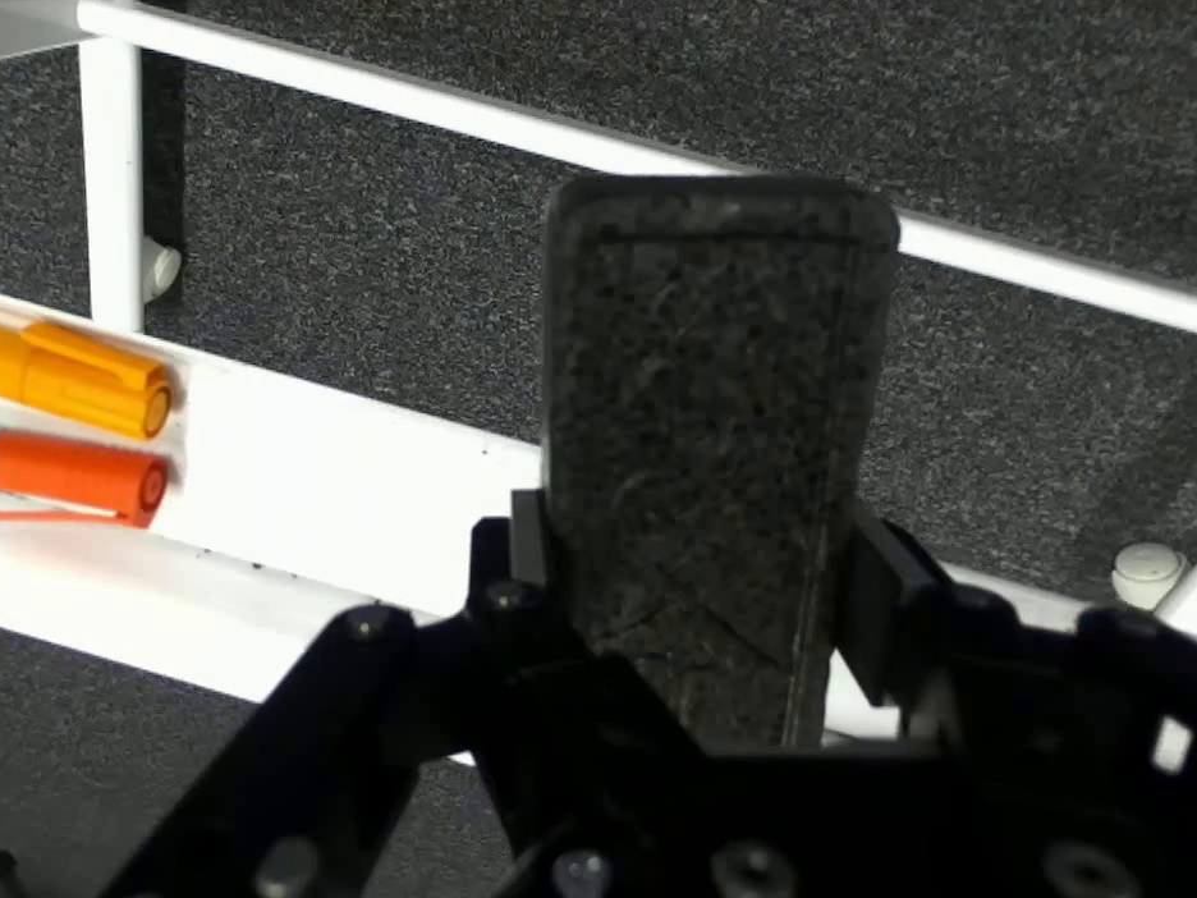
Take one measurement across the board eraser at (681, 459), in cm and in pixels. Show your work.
Real size: about 5.1 cm
Edge pixels: (545, 454), (858, 466)
Size in the image = sqrt((858 - 545)^2 + (466 - 454)^2) = 313 px
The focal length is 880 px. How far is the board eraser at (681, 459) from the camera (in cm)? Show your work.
Distance = focal length * real size / size in the image = 880 * 5.1 / 313 = 14.3 cm
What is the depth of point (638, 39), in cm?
86.8
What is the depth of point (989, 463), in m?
1.038
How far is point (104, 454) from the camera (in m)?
0.222
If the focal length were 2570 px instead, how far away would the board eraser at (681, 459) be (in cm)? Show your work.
Distance = focal length * real size / size in the image = 2570 * 5.1 / 313 = 41.9 cm
